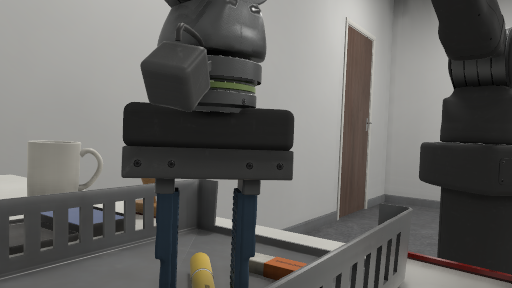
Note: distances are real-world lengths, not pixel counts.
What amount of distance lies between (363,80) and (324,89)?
103.6 centimetres

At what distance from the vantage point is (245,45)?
0.827ft

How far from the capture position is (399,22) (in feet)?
17.000

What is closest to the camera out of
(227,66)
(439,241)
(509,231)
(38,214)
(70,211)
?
(227,66)

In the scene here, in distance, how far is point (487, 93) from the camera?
757 millimetres

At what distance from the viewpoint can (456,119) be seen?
77.2 centimetres

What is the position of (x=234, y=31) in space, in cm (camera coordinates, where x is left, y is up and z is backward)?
(1.3, 7.0, -24.5)

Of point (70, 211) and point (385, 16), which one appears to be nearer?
point (70, 211)

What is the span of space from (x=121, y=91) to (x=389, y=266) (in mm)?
1728

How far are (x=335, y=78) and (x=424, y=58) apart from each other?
1.891 m

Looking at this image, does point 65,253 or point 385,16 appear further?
point 385,16

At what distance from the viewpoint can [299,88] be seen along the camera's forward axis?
3.219m

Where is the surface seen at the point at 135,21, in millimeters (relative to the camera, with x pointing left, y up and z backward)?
(575, 584, -1868)

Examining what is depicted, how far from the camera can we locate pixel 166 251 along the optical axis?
26.2 cm

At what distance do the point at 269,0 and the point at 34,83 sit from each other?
178.5 centimetres

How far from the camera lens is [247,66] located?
25.0 centimetres

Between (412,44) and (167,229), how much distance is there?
17.816ft

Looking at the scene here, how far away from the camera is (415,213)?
4.526 metres

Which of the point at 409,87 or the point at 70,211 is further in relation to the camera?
the point at 409,87

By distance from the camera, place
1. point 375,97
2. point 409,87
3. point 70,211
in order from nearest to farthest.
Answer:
point 70,211, point 375,97, point 409,87

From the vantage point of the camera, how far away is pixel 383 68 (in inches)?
196.81

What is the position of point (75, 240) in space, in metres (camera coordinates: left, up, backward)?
(0.193, -0.103, -0.419)

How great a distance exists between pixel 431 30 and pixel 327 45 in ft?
6.977
